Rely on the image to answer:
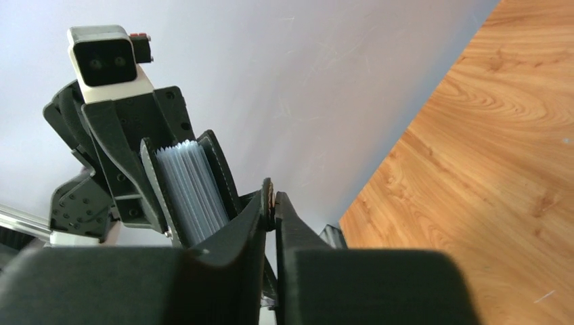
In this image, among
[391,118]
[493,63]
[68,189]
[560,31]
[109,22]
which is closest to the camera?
[68,189]

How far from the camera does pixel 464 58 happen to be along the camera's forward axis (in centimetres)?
54.6

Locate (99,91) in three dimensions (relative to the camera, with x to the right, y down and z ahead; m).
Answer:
(-0.153, -0.057, 0.239)

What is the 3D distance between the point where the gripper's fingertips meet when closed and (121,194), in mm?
152

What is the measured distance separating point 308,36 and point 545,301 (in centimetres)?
51.7

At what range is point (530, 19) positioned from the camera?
1.458 ft

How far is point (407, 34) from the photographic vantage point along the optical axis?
57.3 cm

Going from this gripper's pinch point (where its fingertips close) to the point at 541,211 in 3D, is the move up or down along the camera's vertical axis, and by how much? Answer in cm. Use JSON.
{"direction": "down", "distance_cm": 3.7}

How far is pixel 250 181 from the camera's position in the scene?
0.683 meters

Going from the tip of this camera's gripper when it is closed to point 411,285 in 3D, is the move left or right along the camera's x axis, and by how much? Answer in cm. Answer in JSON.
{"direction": "right", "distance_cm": 2.0}

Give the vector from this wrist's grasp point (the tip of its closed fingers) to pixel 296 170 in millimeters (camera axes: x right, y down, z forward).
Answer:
(33, 3, 529)

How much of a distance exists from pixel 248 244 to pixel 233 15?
1.822 ft

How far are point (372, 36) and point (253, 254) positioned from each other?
590mm

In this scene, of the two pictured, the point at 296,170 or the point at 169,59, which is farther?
the point at 296,170

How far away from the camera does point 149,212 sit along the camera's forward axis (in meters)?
0.204

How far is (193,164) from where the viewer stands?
0.157 m

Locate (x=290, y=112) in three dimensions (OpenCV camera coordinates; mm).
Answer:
(14, -103, 624)

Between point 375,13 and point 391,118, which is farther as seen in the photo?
point 391,118

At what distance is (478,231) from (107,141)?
0.428 metres

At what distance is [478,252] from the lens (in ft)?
1.184

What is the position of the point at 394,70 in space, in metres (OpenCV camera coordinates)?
(0.227, -0.187, 0.597)

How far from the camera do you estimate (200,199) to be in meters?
0.154

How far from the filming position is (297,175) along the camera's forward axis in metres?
0.683

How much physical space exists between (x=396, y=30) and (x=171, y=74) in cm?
45.3

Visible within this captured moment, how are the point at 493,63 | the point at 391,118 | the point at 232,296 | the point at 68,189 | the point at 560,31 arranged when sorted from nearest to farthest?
1. the point at 232,296
2. the point at 68,189
3. the point at 560,31
4. the point at 493,63
5. the point at 391,118

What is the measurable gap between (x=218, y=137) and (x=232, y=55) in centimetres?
17.2

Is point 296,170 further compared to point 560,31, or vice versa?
point 296,170
